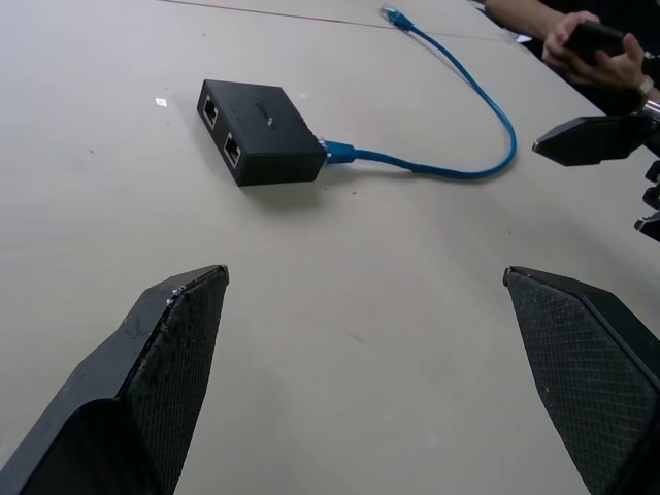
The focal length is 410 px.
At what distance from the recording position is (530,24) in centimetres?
72.3

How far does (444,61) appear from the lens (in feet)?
1.370

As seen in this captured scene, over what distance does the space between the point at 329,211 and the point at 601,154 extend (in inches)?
6.90

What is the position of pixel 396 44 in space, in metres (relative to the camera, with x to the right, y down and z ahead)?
(0.064, -0.196, 0.383)

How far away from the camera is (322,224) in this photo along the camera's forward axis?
19.2cm

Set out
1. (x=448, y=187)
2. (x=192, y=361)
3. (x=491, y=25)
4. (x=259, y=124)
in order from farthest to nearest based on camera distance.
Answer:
(x=491, y=25) > (x=448, y=187) > (x=259, y=124) > (x=192, y=361)

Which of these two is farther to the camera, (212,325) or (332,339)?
(332,339)

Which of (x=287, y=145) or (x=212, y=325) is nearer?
(x=212, y=325)

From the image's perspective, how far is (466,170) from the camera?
28.6cm

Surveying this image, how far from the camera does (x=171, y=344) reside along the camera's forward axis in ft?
0.226

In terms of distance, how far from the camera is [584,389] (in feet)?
0.232

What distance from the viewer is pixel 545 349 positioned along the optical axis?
8.3cm

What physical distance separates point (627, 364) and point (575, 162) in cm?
22.1

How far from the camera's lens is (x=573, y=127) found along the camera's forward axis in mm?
229

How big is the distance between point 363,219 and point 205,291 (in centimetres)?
13.1

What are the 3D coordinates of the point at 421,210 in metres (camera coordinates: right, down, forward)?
(0.053, -0.023, 0.233)

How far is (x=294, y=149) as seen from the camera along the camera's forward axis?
196 mm

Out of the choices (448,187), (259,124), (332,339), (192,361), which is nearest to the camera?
(192,361)

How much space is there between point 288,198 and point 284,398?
10.1 centimetres

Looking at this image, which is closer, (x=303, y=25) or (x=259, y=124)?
(x=259, y=124)

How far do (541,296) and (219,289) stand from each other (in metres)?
0.071

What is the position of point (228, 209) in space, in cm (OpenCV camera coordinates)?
(-4.3, -1.7, 17.3)

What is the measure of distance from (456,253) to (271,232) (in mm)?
105
